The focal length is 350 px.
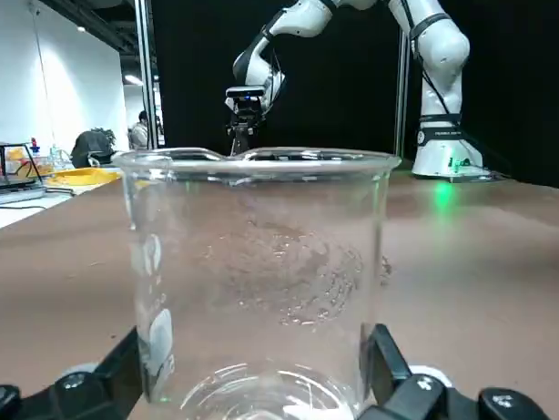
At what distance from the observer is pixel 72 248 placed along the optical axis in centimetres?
47.5

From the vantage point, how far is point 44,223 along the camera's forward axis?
60.9cm

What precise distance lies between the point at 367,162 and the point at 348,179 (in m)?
0.010

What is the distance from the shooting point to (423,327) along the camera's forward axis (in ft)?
0.893

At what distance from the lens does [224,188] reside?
114 millimetres

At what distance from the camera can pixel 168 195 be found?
0.117m

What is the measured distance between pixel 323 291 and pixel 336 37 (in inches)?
65.70

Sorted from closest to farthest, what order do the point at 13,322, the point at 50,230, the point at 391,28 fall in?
the point at 13,322
the point at 50,230
the point at 391,28

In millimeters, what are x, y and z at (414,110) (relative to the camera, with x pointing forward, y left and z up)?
(1651, -634, 466)

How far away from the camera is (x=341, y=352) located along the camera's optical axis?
0.134 m

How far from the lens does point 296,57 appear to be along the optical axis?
1.576 m

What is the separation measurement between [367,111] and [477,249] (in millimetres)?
1339

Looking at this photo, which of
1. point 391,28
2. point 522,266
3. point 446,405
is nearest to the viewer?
point 446,405

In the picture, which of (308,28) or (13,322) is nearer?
(13,322)

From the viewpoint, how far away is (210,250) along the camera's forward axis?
0.390ft

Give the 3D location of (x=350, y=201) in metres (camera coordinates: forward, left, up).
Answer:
(0.124, -0.025, 0.003)

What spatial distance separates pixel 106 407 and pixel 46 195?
99.0cm

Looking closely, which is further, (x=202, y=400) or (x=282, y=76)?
(x=282, y=76)

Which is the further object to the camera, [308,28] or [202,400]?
[308,28]

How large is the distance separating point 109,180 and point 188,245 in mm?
1146

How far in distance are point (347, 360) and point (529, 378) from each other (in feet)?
0.514

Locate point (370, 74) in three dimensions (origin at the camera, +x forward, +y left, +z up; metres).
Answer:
(1.626, -0.418, 0.625)

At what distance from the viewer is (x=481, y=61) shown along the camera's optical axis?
109.8 cm
